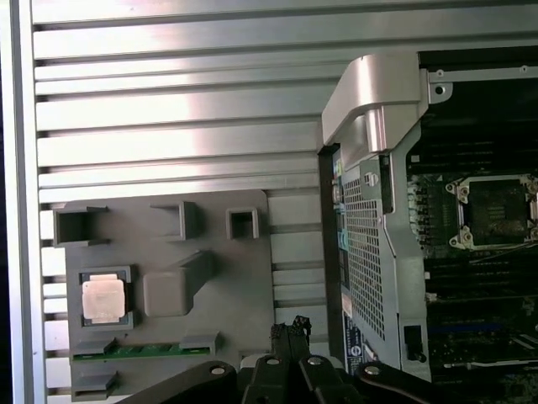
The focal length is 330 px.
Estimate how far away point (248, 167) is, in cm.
36.1
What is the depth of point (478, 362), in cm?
26.5
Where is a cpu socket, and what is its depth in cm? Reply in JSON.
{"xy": [498, 208], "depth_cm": 33.8}
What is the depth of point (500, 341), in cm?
29.7
